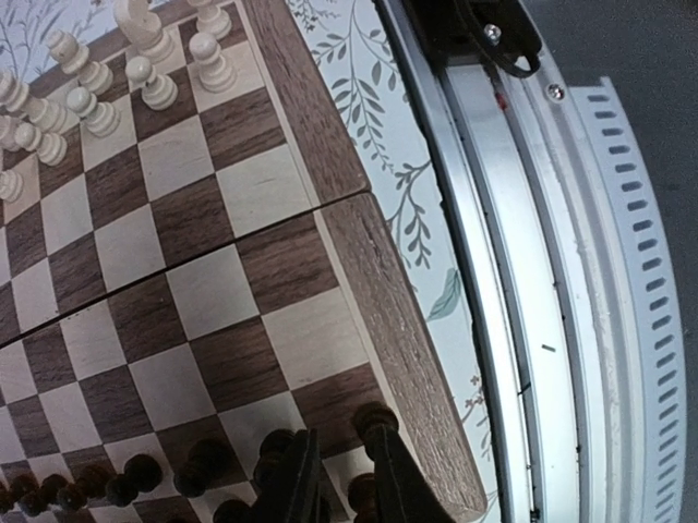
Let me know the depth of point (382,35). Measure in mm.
Roughly 173 millimetres

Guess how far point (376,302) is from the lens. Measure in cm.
Roughly 13.1 centimetres

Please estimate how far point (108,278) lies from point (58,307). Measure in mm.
Roughly 33 millimetres

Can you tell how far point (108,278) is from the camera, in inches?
Roughly 5.2 inches

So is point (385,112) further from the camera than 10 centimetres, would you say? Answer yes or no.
Yes

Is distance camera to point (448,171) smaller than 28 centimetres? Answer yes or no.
Yes

